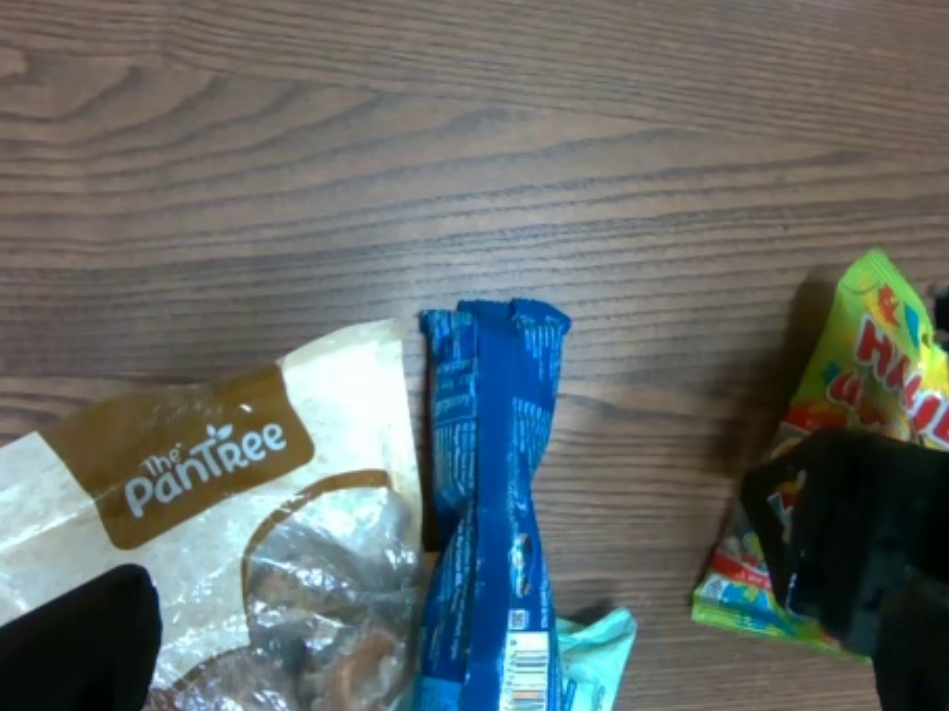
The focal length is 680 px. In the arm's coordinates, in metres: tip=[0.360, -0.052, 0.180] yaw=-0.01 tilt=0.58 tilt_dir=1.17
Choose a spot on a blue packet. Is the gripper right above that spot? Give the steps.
Blue packet: pixel (488, 678)
Going straight down, the gripper lands at: (395, 490)
Gap right in the picture ≈ 0.027 m
Gap up in the picture ≈ -0.054 m
Picture right, in the arm's axes = (cos(yaw), sin(yaw)) = (cos(-0.01), sin(-0.01)) = (1.000, -0.010)
Picture up, in the arm's axes = (-sin(yaw), cos(yaw)) = (0.010, 1.000)
Move = gap right × picture right + gap up × picture up = 0.027 × (1.000, -0.010) + (-0.054) × (0.010, 1.000) = (0.026, -0.054) m
Goal = tip + move = (0.360, -0.052) + (0.026, -0.054) = (0.386, -0.106) m
Length of the move = √(0.026² + (-0.054)²) = 0.060 m
Lined up (within 0.02 m)? 0.060 ≥ 0.02, so no
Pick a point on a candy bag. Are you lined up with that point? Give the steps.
Candy bag: pixel (233, 482)
Going straight down, the gripper lands at: (395, 490)
Gap right in the picture ≈ -0.055 m
Gap up in the picture ≈ 0.004 m
Picture right, in the arm's axes = (cos(yaw), sin(yaw)) = (cos(-0.01), sin(-0.01)) = (1.000, -0.010)
Picture up, in the arm's axes = (-sin(yaw), cos(yaw)) = (0.010, 1.000)
Move = gap right × picture right + gap up × picture up = -0.055 × (1.000, -0.010) + 0.004 × (0.010, 1.000) = (-0.055, 0.005) m
Goal = tip + move = (0.360, -0.052) + (-0.055, 0.005) = (0.305, -0.047) m
Length of the move = √((-0.055)² + 0.005²) = 0.055 m
Lined up (within 0.02 m)? 0.055 ≥ 0.02, so no
